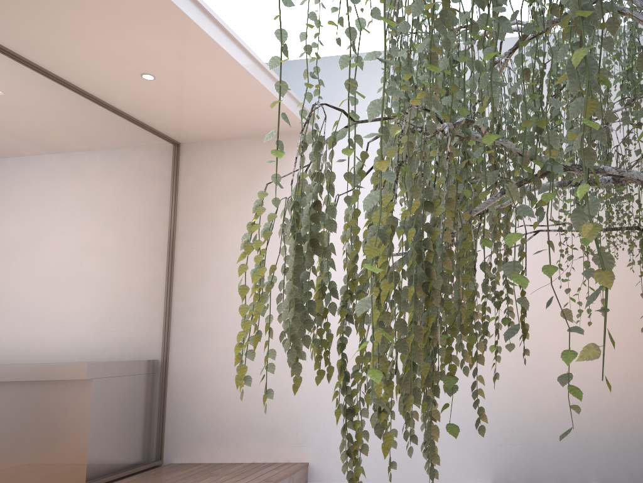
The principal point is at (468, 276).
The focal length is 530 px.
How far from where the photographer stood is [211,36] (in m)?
2.80

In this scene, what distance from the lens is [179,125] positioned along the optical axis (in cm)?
388

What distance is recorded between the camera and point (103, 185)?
345 cm

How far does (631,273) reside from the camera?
363 cm

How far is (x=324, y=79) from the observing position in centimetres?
411

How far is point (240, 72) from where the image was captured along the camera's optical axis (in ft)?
10.4

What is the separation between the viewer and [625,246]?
3.66 m

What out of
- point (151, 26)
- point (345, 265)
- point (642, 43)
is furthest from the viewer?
point (642, 43)

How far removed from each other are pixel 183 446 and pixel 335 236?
6.21 ft

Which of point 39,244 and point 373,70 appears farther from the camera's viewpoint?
point 373,70

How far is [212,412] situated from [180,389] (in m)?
0.31

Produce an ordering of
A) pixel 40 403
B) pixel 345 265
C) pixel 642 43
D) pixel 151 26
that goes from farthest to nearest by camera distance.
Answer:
pixel 642 43
pixel 40 403
pixel 151 26
pixel 345 265

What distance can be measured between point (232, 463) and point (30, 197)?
214 centimetres

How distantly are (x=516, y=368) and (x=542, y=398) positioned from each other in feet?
0.88

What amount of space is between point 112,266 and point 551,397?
3.08m

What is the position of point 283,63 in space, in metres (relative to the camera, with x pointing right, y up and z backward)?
(-1.51, 1.68, -4.17)

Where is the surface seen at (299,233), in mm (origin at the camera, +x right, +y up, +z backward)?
(-289, 75, -890)

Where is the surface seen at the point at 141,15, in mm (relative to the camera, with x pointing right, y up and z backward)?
(-1640, 1285, -2595)

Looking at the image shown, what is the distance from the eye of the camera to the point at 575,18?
65 centimetres

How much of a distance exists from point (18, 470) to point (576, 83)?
3.58m

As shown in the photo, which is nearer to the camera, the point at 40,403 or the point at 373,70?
the point at 40,403

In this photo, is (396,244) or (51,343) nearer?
(51,343)

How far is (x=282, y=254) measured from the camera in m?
1.04
